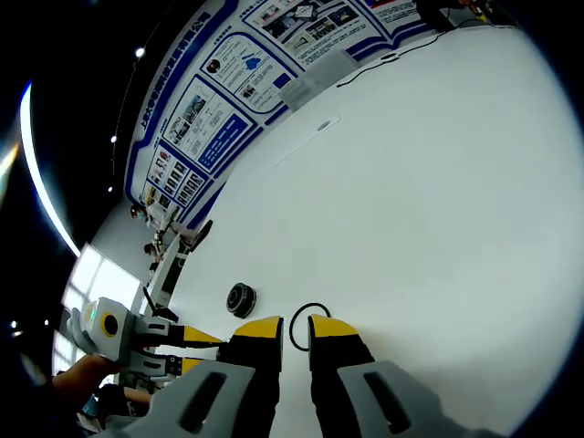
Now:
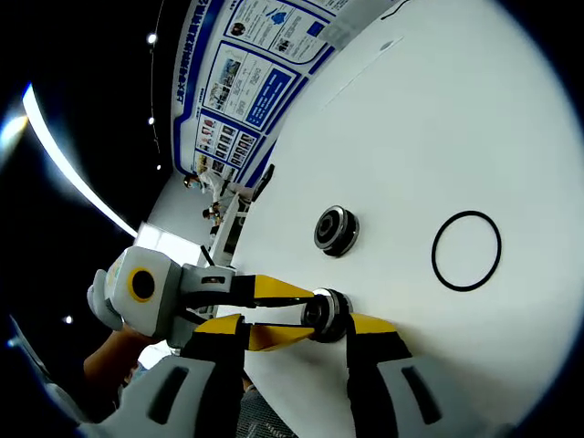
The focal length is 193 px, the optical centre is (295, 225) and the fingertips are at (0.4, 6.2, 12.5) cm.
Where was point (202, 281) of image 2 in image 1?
[149, 326]
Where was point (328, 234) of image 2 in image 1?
[234, 302]
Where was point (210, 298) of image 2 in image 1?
[154, 338]
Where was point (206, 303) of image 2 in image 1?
[151, 343]
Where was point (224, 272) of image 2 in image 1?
[163, 322]
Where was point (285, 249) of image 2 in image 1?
[209, 305]
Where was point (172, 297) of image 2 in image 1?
[128, 336]
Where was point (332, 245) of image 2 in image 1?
[236, 311]
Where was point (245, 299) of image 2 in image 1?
[178, 341]
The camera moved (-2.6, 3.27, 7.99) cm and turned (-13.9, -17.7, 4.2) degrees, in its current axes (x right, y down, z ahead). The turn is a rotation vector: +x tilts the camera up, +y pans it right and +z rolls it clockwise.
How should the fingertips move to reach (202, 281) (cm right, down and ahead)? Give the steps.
Match in image 1: (149, 326)
Lens distortion: too large to triangulate
Depth ≈ 15.4 cm
Right of the camera ≈ -8.4 cm
Down from the camera ≈ 5.0 cm
Offset = (right, down, depth) − fingertips = (-8.4, 5.0, 15.4) − (0.4, 6.2, 12.5) = (-8.8, -1.2, 2.9) cm
Between the fingers? no
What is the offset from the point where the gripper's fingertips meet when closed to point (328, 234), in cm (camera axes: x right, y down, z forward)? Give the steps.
Match in image 1: (234, 302)
Lens distortion: too large to triangulate
Depth ≈ 16.0 cm
Right of the camera = (x − centre x) × depth ÷ focal length = (328 − 295) × 16.0 ÷ 193 = 2.7 cm
Down from the camera = (y − centre y) × depth ÷ focal length = (234 − 225) × 16.0 ÷ 193 = 0.7 cm
Offset = (right, down, depth) − fingertips = (2.7, 0.7, 16.0) − (0.4, 6.2, 12.5) = (2.3, -5.5, 3.5) cm
Between the fingers? no
